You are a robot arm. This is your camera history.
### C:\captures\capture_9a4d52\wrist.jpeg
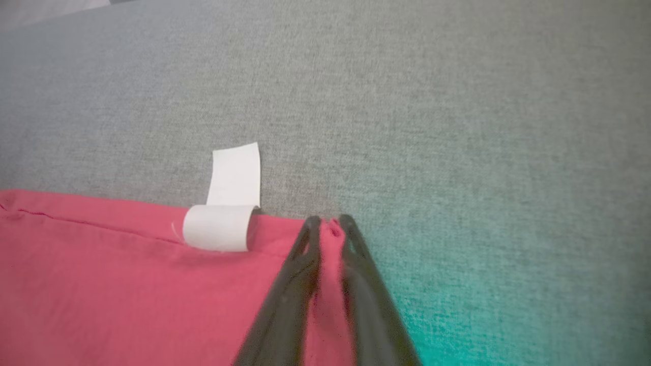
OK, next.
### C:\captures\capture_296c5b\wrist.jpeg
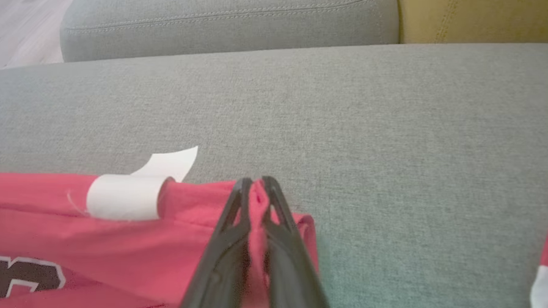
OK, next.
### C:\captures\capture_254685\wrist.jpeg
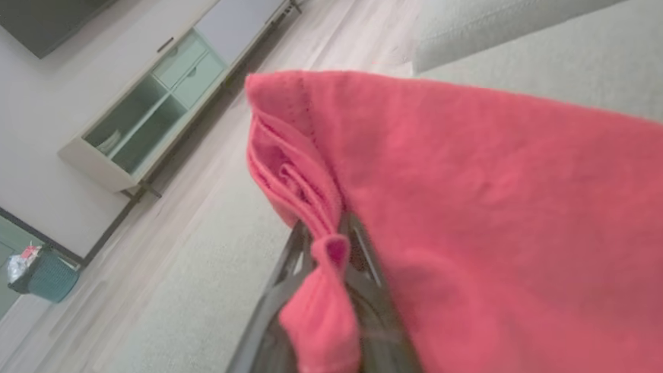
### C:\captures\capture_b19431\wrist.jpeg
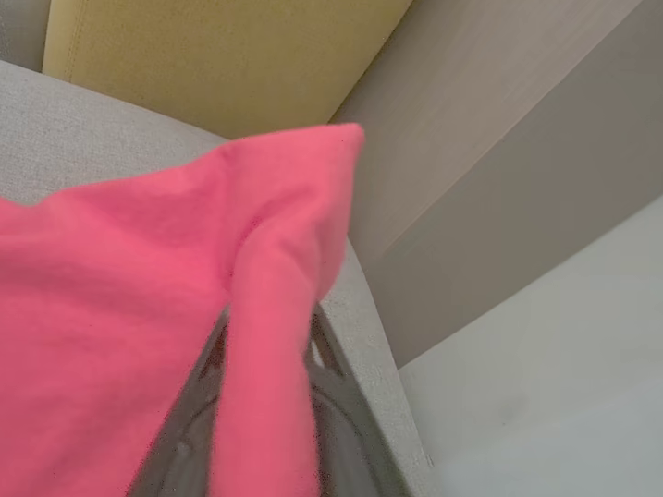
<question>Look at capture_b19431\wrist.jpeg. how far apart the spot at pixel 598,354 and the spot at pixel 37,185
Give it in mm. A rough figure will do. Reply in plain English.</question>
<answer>My estimate is 417 mm.</answer>
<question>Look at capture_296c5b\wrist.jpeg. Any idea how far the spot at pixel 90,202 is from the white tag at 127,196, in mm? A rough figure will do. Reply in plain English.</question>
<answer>The distance is about 14 mm.</answer>
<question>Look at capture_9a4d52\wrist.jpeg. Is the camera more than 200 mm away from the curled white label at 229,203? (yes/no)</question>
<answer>no</answer>
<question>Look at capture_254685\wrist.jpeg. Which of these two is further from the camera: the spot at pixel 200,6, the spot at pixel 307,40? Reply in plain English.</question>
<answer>The spot at pixel 200,6.</answer>
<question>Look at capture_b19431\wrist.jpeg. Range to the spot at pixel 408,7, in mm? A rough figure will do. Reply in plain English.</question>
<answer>464 mm from the camera.</answer>
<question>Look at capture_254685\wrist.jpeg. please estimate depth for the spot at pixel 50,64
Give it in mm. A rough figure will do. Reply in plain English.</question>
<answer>I'd say 2050 mm.</answer>
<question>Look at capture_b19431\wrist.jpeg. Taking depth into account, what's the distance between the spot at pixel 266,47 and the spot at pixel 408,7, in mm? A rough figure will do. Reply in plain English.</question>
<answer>approx 144 mm</answer>
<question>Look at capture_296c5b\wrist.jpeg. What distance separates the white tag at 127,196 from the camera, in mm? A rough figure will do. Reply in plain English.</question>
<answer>I'd say 97 mm.</answer>
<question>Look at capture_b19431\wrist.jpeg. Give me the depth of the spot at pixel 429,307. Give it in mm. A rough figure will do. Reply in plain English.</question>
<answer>Estimated at 463 mm.</answer>
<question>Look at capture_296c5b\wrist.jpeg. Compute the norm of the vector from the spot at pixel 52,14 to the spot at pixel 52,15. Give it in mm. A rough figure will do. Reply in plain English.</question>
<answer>About 14 mm, straight-line.</answer>
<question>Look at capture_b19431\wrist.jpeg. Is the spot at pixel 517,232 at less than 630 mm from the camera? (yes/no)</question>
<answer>yes</answer>
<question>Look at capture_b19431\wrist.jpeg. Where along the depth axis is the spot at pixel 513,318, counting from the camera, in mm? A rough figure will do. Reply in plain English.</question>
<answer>About 435 mm.</answer>
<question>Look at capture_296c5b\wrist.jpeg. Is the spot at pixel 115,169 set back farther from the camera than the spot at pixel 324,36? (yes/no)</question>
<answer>no</answer>
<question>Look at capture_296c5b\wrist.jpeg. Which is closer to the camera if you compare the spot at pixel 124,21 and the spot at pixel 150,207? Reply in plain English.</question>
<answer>Looks like the spot at pixel 150,207.</answer>
